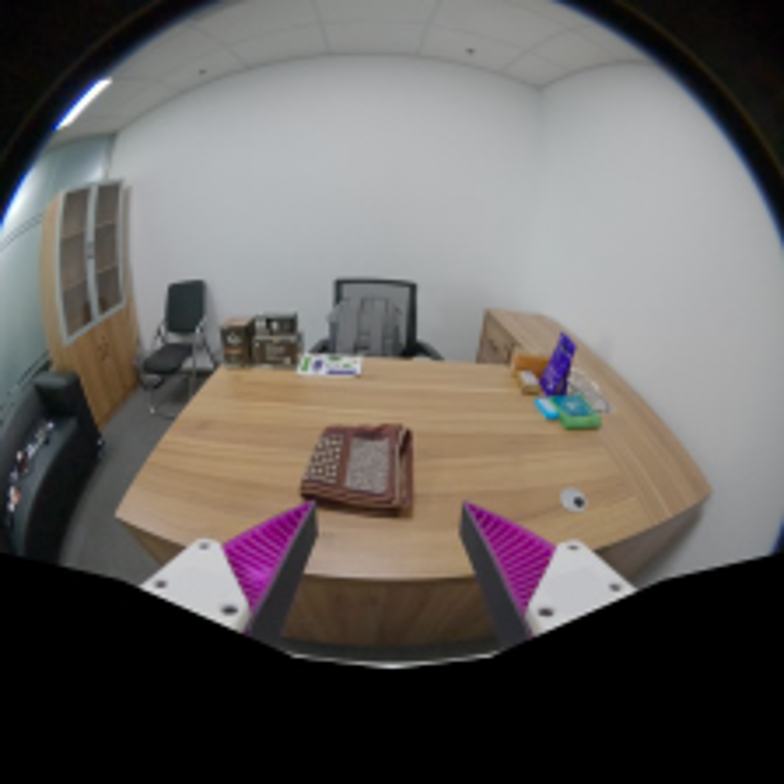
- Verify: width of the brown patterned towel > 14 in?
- no
